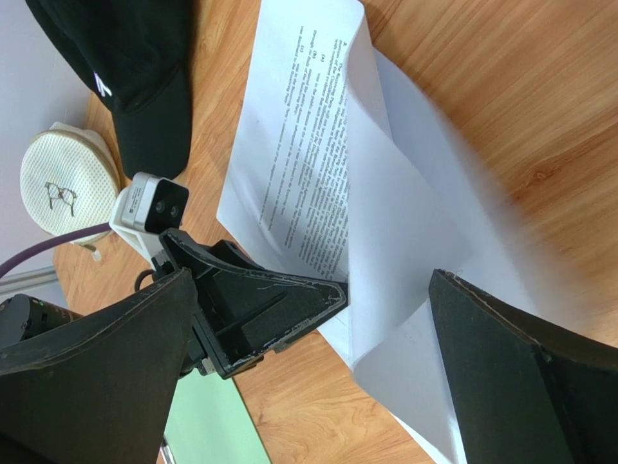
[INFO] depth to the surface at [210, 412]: 52 centimetres.
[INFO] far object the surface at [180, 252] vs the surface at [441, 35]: The surface at [180, 252].
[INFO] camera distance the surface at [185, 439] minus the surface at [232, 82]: 24 centimetres.
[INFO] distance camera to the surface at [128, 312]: 10 centimetres.
